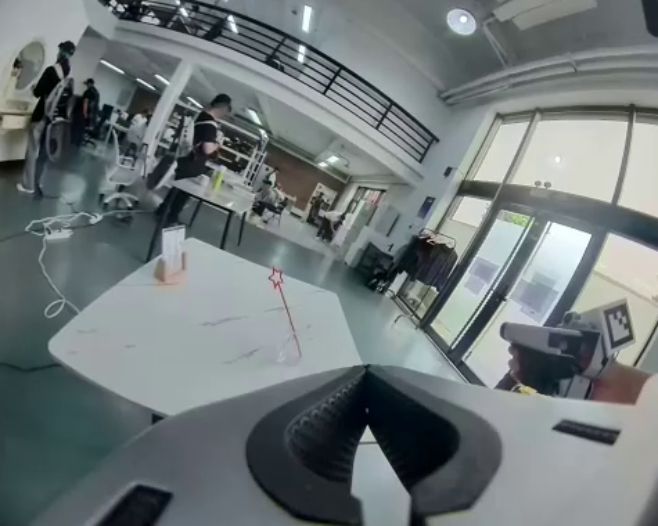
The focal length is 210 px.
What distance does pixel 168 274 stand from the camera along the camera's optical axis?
53.7 cm

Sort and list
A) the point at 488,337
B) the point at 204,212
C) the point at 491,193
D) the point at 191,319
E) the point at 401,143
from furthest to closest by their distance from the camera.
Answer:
the point at 401,143 > the point at 204,212 > the point at 491,193 > the point at 488,337 > the point at 191,319

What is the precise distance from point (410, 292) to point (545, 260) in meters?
2.392

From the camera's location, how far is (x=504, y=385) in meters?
1.656

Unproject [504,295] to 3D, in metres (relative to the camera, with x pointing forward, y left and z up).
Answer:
(2.083, -2.215, -0.423)

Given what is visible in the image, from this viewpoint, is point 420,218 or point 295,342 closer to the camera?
point 295,342

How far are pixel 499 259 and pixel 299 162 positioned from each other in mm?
5776

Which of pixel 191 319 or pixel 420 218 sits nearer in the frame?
pixel 191 319

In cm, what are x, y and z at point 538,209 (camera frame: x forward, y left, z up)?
(189.1, -270.1, 72.3)

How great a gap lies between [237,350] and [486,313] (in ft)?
9.545

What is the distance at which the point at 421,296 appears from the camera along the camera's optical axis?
3540 mm

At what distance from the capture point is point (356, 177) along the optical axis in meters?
5.707

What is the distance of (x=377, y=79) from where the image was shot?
3.574 m

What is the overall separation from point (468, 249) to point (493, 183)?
1279 mm

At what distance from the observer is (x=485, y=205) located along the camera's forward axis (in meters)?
2.846

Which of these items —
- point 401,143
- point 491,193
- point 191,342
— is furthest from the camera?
point 401,143

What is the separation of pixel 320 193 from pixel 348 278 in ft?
10.871

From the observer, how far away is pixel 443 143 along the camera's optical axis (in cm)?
383.3

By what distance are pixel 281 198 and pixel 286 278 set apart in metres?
5.331

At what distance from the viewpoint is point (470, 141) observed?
3.151 metres

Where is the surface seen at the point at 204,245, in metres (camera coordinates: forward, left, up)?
(0.828, 0.521, 0.071)

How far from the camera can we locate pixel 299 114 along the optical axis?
3810 millimetres

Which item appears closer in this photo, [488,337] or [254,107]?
[488,337]
